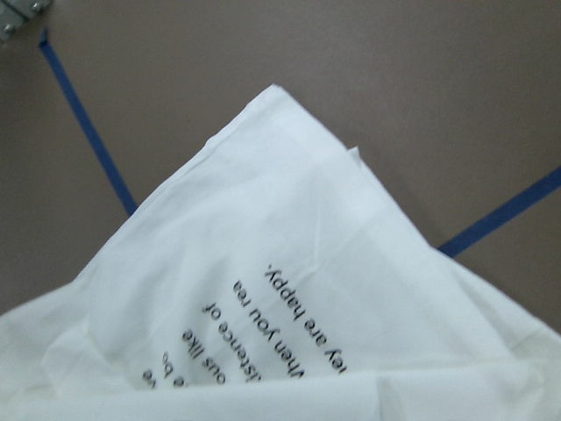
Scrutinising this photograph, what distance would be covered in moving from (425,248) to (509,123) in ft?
0.32

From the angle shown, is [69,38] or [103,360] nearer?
[103,360]

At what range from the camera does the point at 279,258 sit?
0.27m

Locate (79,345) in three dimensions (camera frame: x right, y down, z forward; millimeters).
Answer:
(-147, 99, 295)

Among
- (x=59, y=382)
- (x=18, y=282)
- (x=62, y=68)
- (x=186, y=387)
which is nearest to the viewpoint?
(x=186, y=387)

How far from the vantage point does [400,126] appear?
0.902 feet

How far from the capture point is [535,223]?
0.792 feet

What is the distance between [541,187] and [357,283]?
0.412 ft

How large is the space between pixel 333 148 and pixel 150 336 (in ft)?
0.60

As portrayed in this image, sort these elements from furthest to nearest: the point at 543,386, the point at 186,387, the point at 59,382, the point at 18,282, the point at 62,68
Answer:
the point at 62,68
the point at 18,282
the point at 59,382
the point at 186,387
the point at 543,386

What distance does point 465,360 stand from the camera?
0.23m

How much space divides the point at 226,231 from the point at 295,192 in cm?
5.6

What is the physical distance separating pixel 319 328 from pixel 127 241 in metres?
0.16

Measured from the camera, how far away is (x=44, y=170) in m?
0.34

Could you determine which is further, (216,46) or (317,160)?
(216,46)

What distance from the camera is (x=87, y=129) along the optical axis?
1.108 ft

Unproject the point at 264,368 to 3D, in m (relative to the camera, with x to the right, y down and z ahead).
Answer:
(-0.011, 0.102, 0.259)

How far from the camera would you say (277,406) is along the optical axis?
0.811 ft

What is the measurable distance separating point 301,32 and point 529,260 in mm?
223

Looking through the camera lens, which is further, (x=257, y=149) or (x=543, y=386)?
(x=257, y=149)

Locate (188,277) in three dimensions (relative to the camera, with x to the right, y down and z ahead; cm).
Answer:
(-6.5, 4.8, 28.5)

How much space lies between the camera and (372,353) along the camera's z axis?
245 millimetres

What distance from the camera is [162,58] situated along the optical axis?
1.100 ft
